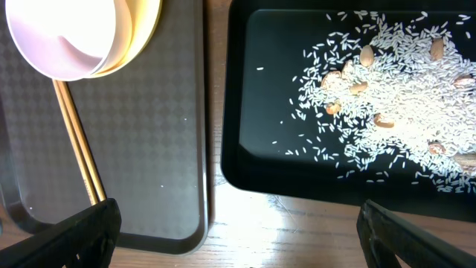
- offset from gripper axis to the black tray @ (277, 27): right by 0.040 metres, up by 0.067 metres
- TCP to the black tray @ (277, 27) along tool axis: 0.188 metres
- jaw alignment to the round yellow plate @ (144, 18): left by 0.093 metres, up by 0.075 metres
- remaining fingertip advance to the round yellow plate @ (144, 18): 0.195 metres
